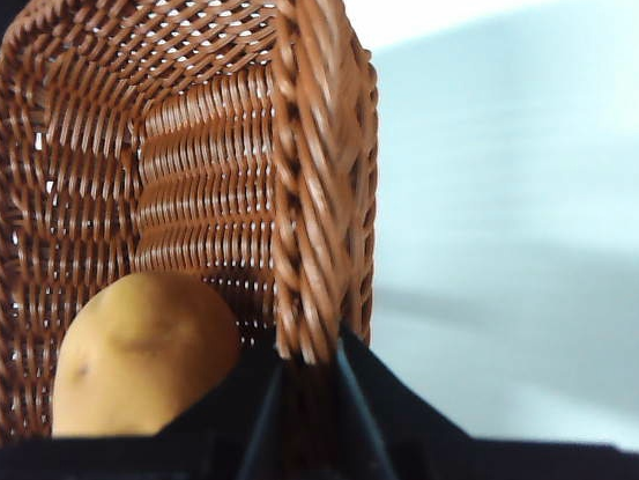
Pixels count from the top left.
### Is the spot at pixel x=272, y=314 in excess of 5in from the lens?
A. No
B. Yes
B

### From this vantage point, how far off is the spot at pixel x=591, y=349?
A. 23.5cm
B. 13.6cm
A

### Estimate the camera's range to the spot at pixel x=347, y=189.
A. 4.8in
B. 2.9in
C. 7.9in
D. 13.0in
A

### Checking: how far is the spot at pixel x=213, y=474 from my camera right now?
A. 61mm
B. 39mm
A

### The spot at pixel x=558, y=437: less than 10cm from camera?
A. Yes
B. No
B

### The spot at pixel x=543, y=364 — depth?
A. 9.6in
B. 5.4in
A

